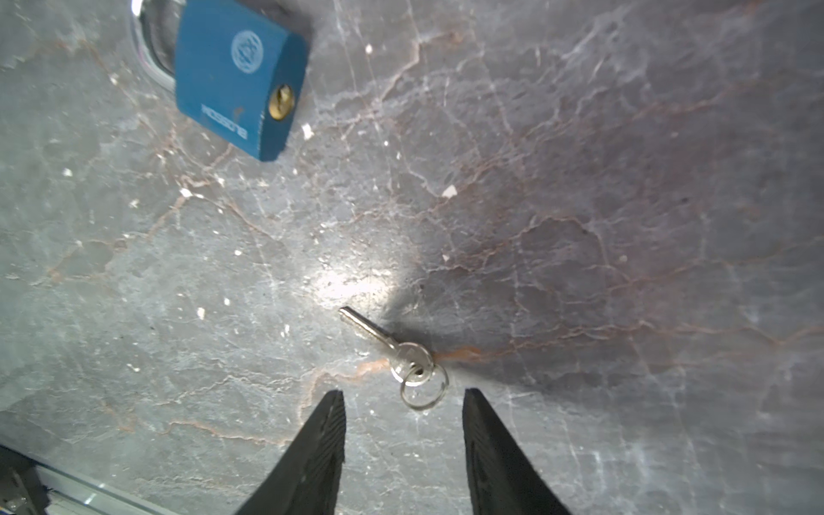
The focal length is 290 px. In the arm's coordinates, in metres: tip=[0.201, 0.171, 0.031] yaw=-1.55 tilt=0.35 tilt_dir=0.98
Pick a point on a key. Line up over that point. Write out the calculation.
Key: pixel (390, 343)
Going straight down, the gripper lands at: (416, 369)
Error right in the image ≈ -0.011 m
Error up in the image ≈ 0.008 m
Image right, in the arm's axes = (cos(yaw), sin(yaw)) = (cos(-1.55), sin(-1.55)) = (0.021, -1.000)
Image up, in the arm's axes = (-sin(yaw), cos(yaw)) = (1.000, 0.021)
Move = error right × image right + error up × image up = -0.011 × (0.021, -1.000) + 0.008 × (1.000, 0.021) = (0.008, 0.011) m
Target = tip + move = (0.201, 0.171) + (0.008, 0.011) = (0.209, 0.182) m
Distance to move = √(0.008² + 0.011²) = 0.014 m
Lined up to begin with (within 0.02 m)? 0.014 < 0.02, so yes
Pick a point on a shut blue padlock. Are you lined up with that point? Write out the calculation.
Shut blue padlock: pixel (232, 75)
Going straight down, the gripper lands at: (416, 369)
Error right in the image ≈ -0.052 m
Error up in the image ≈ 0.097 m
Image right, in the arm's axes = (cos(yaw), sin(yaw)) = (cos(-1.55), sin(-1.55)) = (0.021, -1.000)
Image up, in the arm's axes = (-sin(yaw), cos(yaw)) = (1.000, 0.021)
Move = error right × image right + error up × image up = -0.052 × (0.021, -1.000) + 0.097 × (1.000, 0.021) = (0.096, 0.054) m
Target = tip + move = (0.201, 0.171) + (0.096, 0.054) = (0.297, 0.225) m
Distance to move = √(0.096² + 0.054²) = 0.110 m
Lined up (within 0.02 m)? 0.110 ≥ 0.02, so no
